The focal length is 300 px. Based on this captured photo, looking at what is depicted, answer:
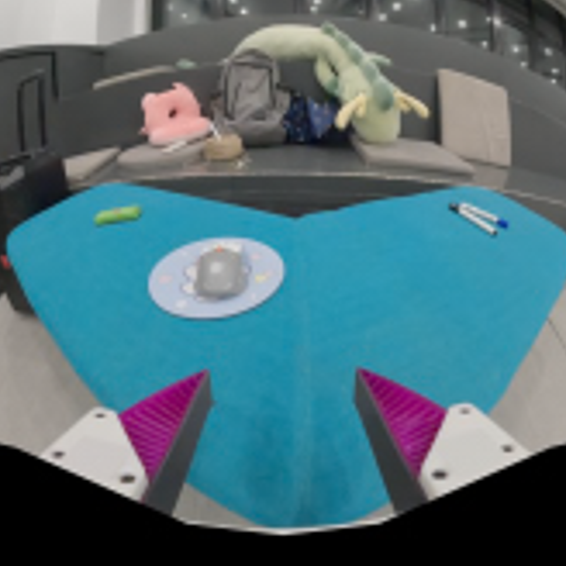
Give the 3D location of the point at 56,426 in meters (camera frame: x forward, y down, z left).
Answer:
(0.568, 0.409, 0.615)

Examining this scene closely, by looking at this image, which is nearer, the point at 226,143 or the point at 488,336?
the point at 488,336

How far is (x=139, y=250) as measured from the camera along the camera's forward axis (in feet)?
1.625

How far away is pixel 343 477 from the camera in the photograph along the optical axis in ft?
0.665

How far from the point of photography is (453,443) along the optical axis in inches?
3.13

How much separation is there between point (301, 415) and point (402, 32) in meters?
2.147

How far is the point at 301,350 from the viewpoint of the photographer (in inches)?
12.51

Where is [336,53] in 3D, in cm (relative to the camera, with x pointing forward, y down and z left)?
(99.0, -96.4, -22.9)

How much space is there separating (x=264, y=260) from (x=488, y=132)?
1.479m

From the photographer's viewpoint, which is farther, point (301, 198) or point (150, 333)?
point (301, 198)

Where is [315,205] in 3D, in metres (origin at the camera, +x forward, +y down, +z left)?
(0.916, -0.241, -0.102)

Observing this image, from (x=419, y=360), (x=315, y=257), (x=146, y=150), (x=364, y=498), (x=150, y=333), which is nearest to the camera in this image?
(x=364, y=498)

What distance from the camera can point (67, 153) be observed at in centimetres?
130.6

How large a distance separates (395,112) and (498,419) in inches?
43.37

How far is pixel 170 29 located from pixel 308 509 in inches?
90.39

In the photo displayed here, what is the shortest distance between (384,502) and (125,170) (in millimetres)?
1221

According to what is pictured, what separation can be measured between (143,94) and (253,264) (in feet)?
4.357

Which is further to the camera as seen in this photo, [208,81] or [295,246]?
[208,81]

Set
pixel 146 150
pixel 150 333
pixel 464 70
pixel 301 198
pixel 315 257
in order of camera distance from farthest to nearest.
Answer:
1. pixel 464 70
2. pixel 146 150
3. pixel 301 198
4. pixel 315 257
5. pixel 150 333

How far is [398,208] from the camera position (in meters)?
0.639

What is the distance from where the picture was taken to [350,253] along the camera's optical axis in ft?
1.569

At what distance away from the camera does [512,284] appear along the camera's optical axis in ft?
1.320

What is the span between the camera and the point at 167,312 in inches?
14.36
